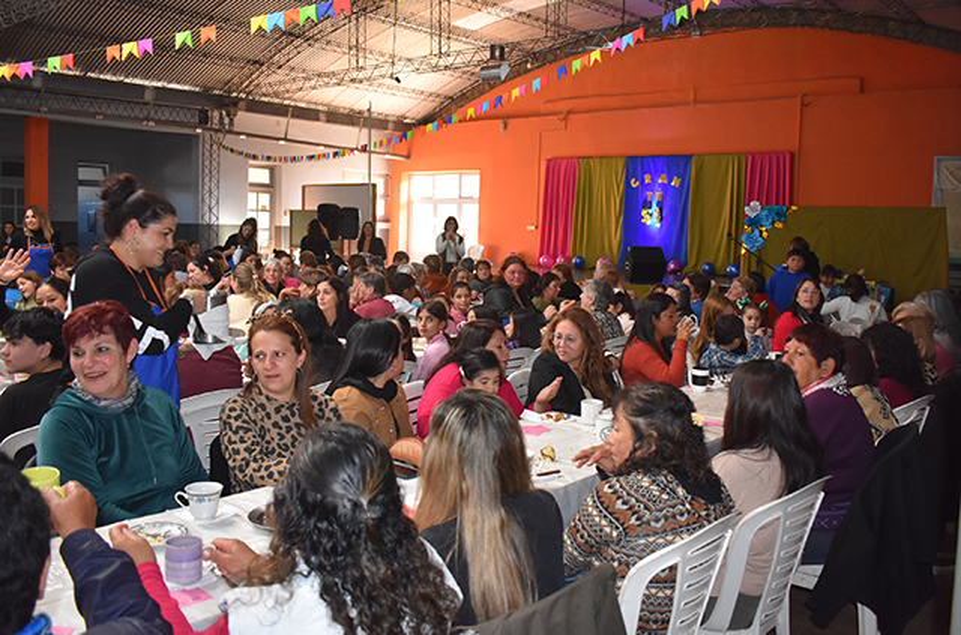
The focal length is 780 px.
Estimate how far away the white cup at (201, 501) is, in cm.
216.0
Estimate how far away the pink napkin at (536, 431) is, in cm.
345.6
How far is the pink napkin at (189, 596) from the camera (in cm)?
179.2
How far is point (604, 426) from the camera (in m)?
3.501
